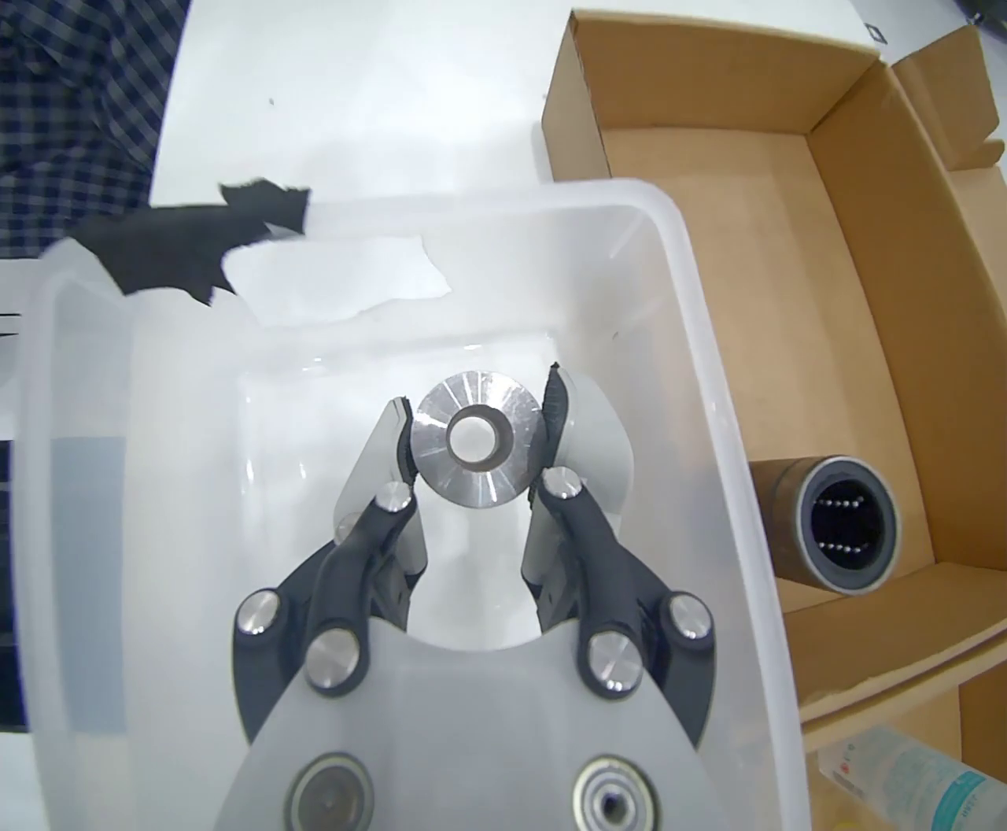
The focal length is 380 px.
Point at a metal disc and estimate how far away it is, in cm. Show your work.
Location: (515, 442)
Edges: (470, 507), (485, 372)
Span in the image = sqrt((485 - 470)^2 + (507 - 372)^2) = 136 px
True span: about 4.0 cm
Distance from the camera = focal length * true span / span in the image = 380 * 4.0 / 136 = 11.2 cm
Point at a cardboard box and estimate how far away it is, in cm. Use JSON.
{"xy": [847, 238], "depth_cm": 23.7}
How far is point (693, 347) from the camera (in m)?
0.109
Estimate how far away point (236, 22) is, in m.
0.233
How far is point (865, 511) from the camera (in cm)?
13.4
